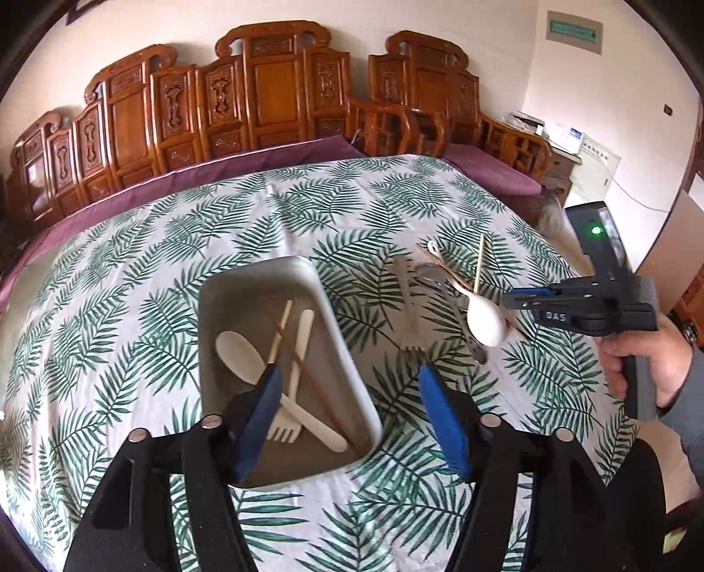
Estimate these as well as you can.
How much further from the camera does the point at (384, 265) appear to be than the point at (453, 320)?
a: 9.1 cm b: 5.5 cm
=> b
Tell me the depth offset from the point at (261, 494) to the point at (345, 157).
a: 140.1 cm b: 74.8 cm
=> b
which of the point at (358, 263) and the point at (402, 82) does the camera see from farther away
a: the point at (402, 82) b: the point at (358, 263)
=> a
